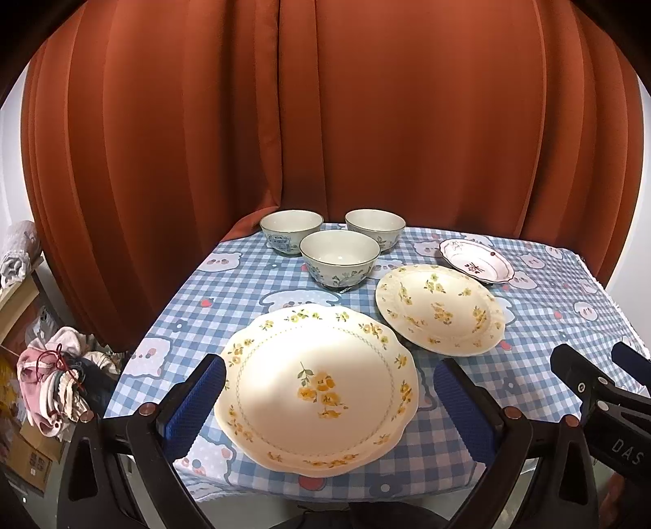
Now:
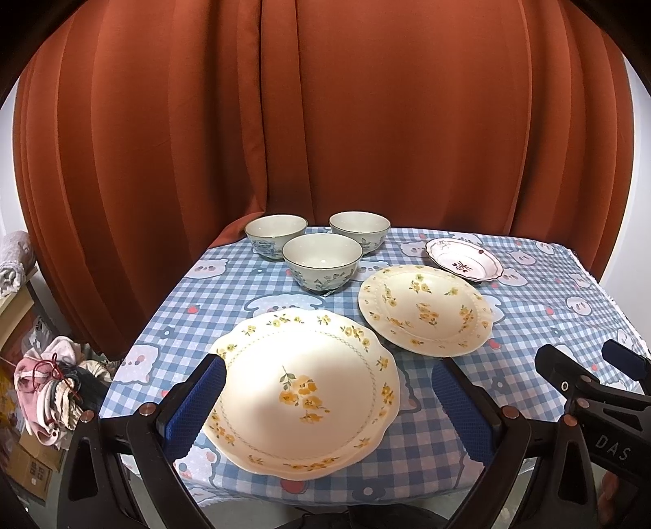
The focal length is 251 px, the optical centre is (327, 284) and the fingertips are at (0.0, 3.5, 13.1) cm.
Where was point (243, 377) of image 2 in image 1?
[260, 373]
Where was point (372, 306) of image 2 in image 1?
[389, 304]
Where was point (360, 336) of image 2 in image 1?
[379, 333]
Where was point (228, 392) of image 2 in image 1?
[245, 388]
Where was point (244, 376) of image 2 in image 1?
[261, 372]
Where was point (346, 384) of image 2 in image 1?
[365, 381]
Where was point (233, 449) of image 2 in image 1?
[252, 445]
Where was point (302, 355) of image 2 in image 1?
[320, 352]
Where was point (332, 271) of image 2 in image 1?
[350, 268]
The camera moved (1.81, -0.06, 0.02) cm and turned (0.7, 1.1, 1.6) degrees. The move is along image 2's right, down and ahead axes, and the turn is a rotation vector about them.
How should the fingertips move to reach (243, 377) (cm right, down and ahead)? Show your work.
Same point in image 1: (260, 373)
Lens distortion: too large to triangulate
Depth by eye ≈ 26.1 cm
Right of the camera ≈ -9.7 cm
Down from the camera ≈ 10.7 cm
Offset = (right, down, depth) - fingertips = (-9.7, 10.7, 26.1) - (0.0, 3.5, 13.1) = (-9.7, 7.2, 13.0) cm
Between the fingers? no
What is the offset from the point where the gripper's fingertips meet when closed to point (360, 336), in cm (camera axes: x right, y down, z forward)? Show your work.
Same point in image 1: (379, 333)
Lens distortion: small
Without the rotation = (379, 333) rotated by (-0.7, -1.1, -1.6) degrees = (376, 335)
Shift in x = 376 - 360 = 16 px
Pixels from centre = 376 - 327 = 49 px
Depth = (focal length · move right - pixels from centre · move ahead) / shift = (251 · 1.81 - 49 · 0.02) / 16 = (454.31 - 0.98) / 16 = 453.33 / 16 = 28.3 cm
Right of the camera ≈ 3.8 cm
Down from the camera ≈ 6.0 cm
Offset = (right, down, depth) - fingertips = (3.8, 6.0, 28.3) - (0.0, 3.5, 13.1) = (3.8, 2.5, 15.2) cm
Between the fingers? no
